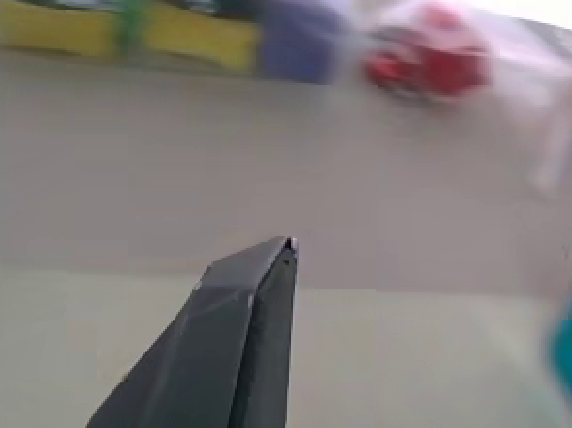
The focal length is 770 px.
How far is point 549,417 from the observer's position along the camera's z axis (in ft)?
1.00

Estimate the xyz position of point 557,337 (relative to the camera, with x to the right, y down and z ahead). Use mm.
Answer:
(120, 55, 325)

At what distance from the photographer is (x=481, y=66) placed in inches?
18.44

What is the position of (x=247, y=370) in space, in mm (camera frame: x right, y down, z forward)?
(-3, 14, 69)

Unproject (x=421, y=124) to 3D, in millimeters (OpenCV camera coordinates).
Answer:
(87, -57, 487)

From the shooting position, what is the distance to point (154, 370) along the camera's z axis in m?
0.07

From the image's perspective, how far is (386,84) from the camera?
507 millimetres

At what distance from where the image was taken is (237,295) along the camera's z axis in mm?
78

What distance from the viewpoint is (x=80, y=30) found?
438 millimetres

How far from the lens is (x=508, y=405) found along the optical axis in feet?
1.00

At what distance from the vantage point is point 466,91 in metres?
0.47

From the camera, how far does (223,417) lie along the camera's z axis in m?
0.06
